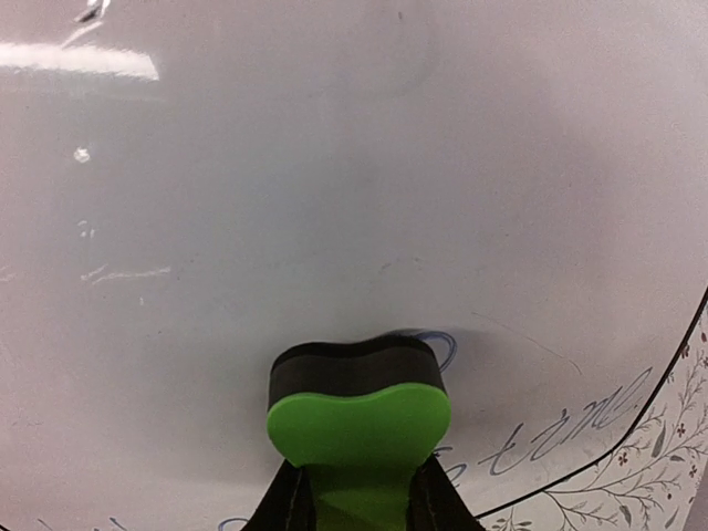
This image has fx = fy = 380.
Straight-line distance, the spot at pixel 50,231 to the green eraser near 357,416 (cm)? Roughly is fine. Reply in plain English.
Best guess: 7 cm.
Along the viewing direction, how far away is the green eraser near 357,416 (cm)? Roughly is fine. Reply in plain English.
It's about 7 cm away.
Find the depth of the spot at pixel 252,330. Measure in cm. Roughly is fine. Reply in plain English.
Close to 8 cm.
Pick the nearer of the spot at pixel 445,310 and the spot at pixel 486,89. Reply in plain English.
It's the spot at pixel 486,89.
